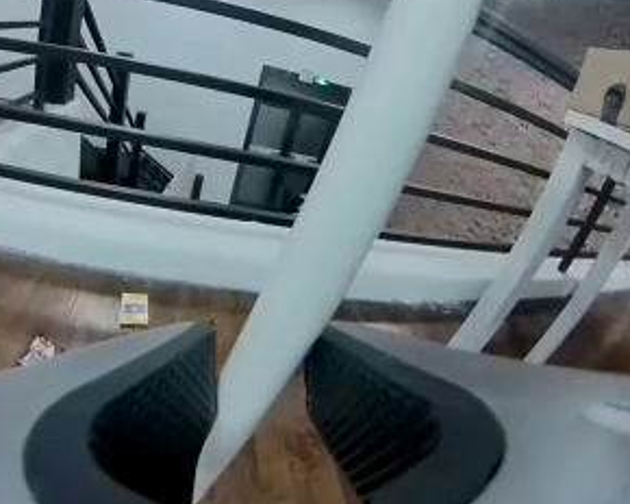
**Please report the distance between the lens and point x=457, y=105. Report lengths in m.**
4.480m

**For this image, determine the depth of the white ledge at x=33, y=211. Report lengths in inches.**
29.0in

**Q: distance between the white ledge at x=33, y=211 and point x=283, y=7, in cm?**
571.8cm

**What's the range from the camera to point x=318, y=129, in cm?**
666.7cm

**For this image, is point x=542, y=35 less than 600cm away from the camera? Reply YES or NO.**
YES

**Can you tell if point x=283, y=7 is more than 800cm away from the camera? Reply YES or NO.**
NO

